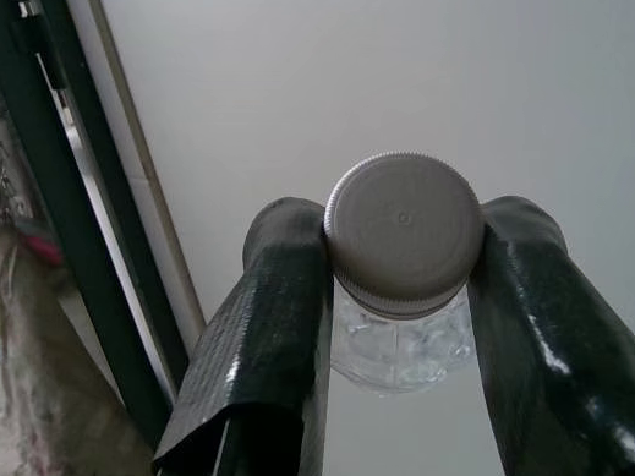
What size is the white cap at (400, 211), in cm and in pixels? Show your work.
Actual size ≈ 3.0 cm
Edges: (386, 155), (426, 315)
Apparent size = √((426 - 386)² + (315 - 155)²) = 165 px
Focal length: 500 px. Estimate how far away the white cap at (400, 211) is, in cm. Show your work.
Distance = focal length × actual size / apparent size = 500 × 3.0 / 165 = 9.1 cm
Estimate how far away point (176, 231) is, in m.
0.627
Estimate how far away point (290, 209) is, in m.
0.094
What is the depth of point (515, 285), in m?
0.071
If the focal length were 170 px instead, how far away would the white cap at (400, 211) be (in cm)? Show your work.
Distance = focal length × actual size / apparent size = 170 × 3.0 / 165 = 3.1 cm
